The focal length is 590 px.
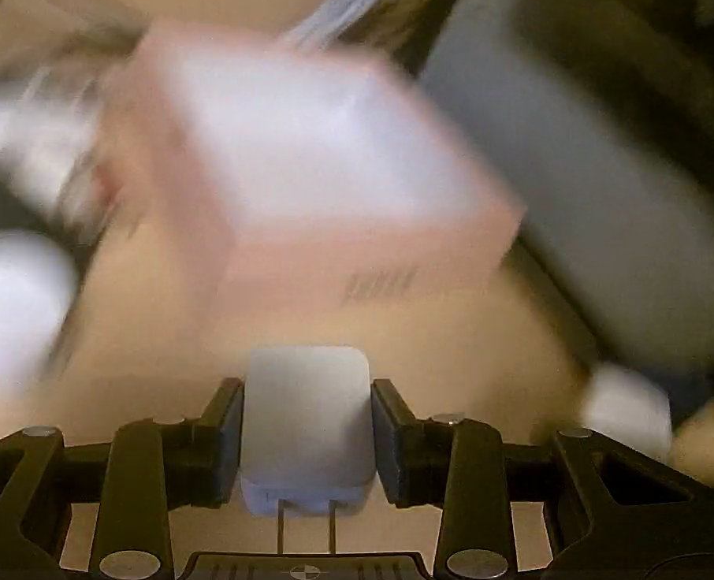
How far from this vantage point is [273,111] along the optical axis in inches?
17.42

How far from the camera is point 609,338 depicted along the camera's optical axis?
373 millimetres

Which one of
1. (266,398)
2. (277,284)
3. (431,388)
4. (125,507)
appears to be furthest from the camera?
(431,388)

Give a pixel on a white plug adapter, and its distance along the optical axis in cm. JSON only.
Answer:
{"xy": [306, 425], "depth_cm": 12.8}

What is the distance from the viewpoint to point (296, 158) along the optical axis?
1.387ft

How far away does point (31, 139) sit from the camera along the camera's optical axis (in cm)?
29.0

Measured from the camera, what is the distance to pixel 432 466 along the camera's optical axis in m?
0.099

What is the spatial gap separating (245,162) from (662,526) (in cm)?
36.5

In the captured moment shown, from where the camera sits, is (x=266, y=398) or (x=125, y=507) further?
(x=266, y=398)

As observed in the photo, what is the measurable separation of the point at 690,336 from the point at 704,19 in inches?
7.91

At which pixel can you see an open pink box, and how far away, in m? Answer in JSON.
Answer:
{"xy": [302, 158], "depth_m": 0.426}

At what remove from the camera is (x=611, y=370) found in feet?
1.222

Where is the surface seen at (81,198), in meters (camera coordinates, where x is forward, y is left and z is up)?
(0.291, 0.147, 0.048)

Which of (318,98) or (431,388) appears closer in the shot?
(431,388)

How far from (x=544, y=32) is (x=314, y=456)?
0.421 m

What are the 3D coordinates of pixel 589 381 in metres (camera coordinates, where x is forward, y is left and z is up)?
(0.395, -0.165, -0.066)

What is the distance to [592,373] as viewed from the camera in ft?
1.282

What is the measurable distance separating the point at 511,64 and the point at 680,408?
10.67 inches

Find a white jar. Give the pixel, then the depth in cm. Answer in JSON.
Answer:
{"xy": [6, 307], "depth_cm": 20.1}

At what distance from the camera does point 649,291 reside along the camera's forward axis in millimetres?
349
